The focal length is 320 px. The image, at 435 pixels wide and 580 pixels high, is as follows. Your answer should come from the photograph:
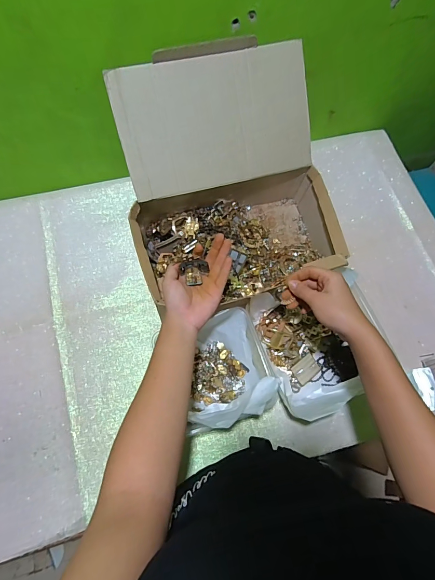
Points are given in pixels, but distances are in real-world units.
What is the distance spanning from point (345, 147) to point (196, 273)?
20.17 inches

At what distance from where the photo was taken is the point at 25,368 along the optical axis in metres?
0.537

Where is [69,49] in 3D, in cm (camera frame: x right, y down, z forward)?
(-20.7, -33.7, 45.1)

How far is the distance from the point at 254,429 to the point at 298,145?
485 mm

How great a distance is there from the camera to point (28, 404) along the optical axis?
0.515m

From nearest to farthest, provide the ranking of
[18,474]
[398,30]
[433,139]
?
[18,474] → [398,30] → [433,139]

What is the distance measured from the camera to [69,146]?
23.16 inches

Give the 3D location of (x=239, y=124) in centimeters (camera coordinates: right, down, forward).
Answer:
(3.6, -27.6, 53.6)

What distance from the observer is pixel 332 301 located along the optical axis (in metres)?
0.404

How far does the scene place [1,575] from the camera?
3.446 ft

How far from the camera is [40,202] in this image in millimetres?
648

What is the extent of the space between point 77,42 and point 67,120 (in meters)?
0.126

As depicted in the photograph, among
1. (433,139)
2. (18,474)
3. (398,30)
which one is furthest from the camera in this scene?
(433,139)

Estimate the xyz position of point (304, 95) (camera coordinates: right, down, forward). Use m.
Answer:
(0.145, -0.324, 0.537)

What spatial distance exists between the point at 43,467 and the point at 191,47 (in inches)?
26.28

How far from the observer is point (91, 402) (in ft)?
1.717

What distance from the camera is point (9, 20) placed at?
0.408 metres

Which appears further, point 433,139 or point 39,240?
point 433,139

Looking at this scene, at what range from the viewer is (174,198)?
0.571 m

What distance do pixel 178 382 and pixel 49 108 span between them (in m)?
0.478

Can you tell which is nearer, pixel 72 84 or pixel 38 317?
pixel 72 84

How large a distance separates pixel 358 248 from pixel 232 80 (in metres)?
0.392

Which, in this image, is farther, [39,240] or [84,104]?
[39,240]
